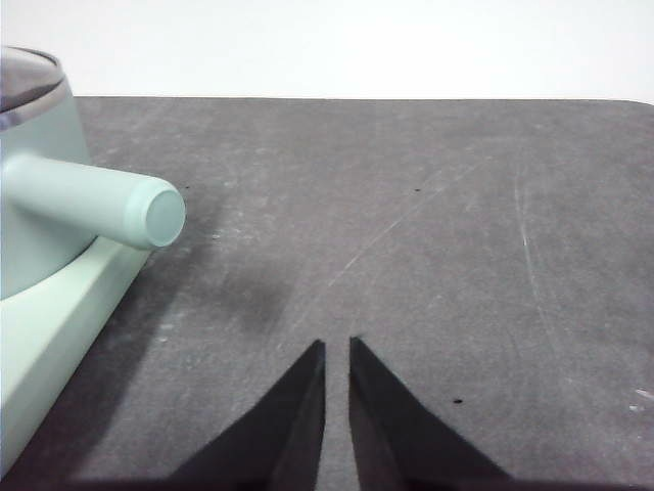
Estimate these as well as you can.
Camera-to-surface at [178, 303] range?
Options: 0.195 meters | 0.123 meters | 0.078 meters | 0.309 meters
0.309 meters
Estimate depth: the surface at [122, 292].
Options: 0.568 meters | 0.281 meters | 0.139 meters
0.281 meters
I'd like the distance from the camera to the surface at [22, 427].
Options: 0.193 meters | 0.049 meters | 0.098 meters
0.193 meters
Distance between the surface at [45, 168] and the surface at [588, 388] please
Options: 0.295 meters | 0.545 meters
0.295 meters
